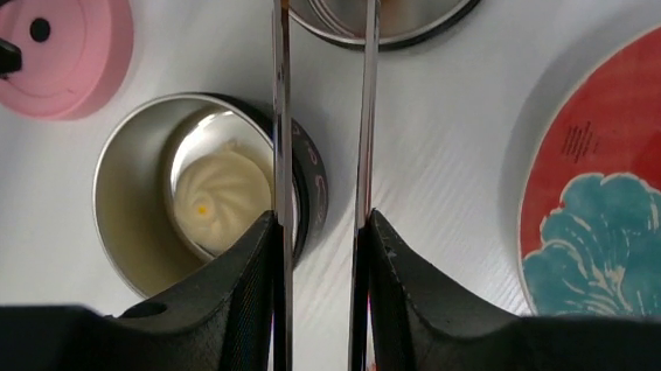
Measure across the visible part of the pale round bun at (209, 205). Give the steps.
Actual size: about 5.6 cm
Opposite edges: (183, 232), (254, 163)
Size in the image = sqrt((254 - 183)^2 + (232 - 163)^2) = 99 px
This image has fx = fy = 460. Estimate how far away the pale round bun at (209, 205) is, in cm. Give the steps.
Distance from the camera = focal length * actual size / size in the image = 460 * 5.6 / 99 = 26.0 cm
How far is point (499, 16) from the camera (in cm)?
24.6
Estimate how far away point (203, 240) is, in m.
0.265
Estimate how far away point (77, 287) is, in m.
0.337
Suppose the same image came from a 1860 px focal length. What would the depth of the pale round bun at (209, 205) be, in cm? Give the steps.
Distance from the camera = focal length * actual size / size in the image = 1860 * 5.6 / 99 = 105.2 cm
